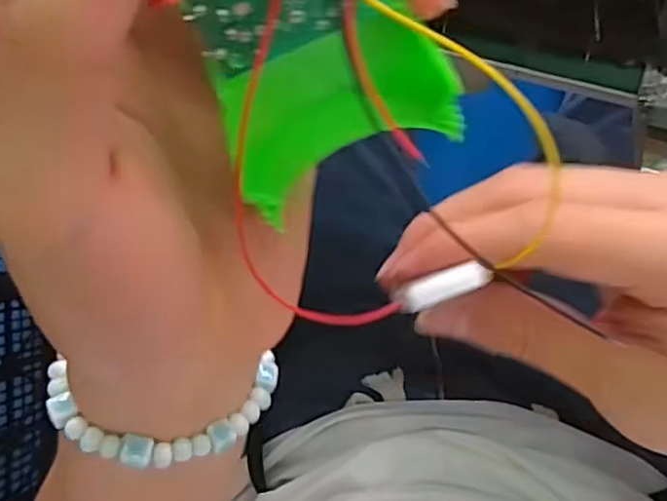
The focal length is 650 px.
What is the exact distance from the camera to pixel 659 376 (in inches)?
6.93

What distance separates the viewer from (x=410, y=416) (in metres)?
0.374

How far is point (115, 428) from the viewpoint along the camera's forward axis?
0.185m

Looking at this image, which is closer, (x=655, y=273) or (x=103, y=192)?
(x=103, y=192)

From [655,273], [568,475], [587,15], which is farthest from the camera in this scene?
[568,475]

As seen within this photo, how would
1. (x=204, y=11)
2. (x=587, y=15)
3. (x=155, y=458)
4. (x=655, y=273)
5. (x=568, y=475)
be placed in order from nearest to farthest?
(x=204, y=11)
(x=655, y=273)
(x=155, y=458)
(x=587, y=15)
(x=568, y=475)

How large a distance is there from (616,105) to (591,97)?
0.011 metres

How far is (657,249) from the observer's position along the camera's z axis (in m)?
0.160

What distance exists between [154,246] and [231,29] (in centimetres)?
4.4

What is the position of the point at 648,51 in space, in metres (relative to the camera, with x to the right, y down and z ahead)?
(0.136, -0.086, 0.281)

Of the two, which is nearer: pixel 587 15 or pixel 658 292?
pixel 658 292

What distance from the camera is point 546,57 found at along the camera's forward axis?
0.969ft

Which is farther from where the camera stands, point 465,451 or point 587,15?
point 465,451

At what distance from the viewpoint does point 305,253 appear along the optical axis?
0.586 ft

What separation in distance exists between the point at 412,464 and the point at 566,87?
8.25 inches

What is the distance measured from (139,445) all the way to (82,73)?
0.374 feet

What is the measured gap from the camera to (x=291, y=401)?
428 mm

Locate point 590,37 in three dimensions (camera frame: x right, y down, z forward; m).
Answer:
(0.112, -0.093, 0.286)

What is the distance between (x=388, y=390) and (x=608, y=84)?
0.226m

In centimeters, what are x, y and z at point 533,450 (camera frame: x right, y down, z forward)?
(10.7, 10.7, 35.0)

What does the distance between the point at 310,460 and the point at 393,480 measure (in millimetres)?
54

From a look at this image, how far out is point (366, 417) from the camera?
38.4 cm

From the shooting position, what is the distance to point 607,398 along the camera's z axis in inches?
7.34
